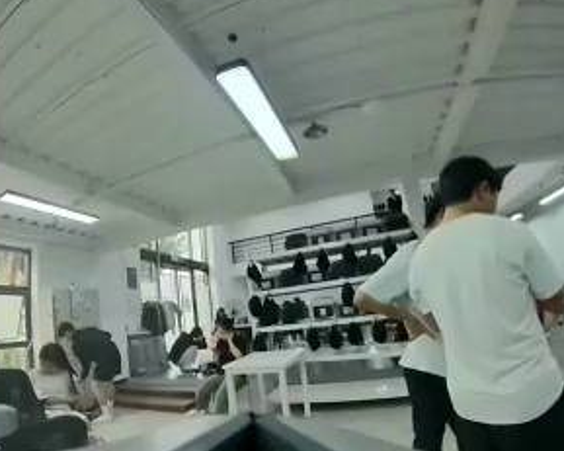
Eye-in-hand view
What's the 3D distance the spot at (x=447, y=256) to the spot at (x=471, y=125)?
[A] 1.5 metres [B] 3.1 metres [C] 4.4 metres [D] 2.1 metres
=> B
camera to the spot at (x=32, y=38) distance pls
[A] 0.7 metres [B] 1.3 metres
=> B
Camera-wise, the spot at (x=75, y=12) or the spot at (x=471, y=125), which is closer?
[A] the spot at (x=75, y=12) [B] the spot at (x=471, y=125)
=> A
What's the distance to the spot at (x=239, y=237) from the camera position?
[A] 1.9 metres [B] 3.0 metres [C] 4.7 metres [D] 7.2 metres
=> C
